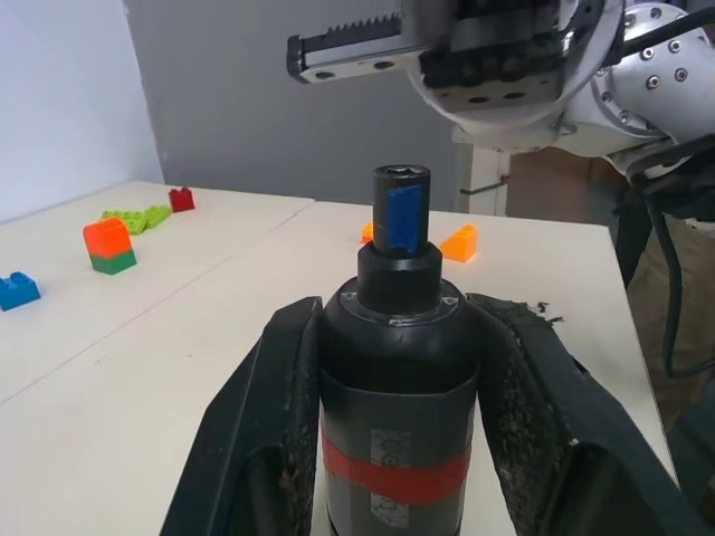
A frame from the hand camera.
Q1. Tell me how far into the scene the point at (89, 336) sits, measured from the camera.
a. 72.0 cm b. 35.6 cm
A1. b. 35.6 cm

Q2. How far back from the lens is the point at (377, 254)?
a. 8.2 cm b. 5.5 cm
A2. a. 8.2 cm

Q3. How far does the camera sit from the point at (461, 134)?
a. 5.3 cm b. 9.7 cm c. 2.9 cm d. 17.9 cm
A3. d. 17.9 cm

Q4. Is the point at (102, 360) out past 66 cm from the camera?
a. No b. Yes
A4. a. No

